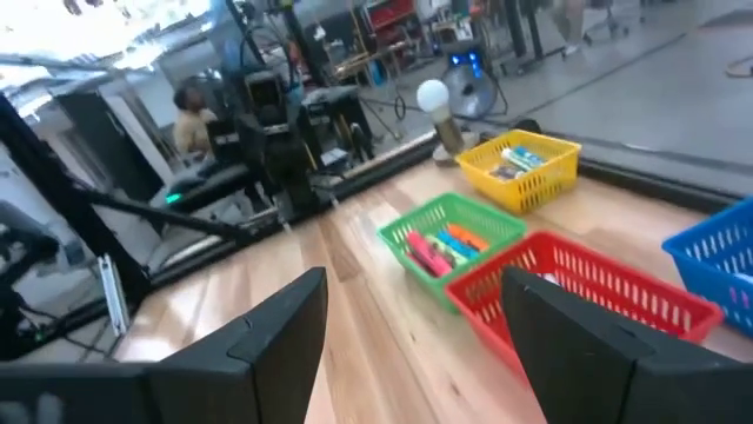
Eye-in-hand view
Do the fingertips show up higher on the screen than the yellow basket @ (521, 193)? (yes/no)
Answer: No.
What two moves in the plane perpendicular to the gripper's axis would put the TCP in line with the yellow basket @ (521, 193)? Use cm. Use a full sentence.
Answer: The in-plane displacement from the gripper axis to the yellow basket @ (521, 193) amounts to 16.7 cm to the right and 8.8 cm down.
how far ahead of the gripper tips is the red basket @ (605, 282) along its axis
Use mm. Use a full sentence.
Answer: The red basket @ (605, 282) lies ahead of the gripper tips, along the gripper axis, by 163 mm.
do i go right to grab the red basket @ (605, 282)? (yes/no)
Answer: yes
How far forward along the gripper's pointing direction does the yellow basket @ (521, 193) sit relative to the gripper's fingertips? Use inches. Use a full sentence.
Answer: The axial distance from the jaws to the yellow basket @ (521, 193) is 14.1 in.
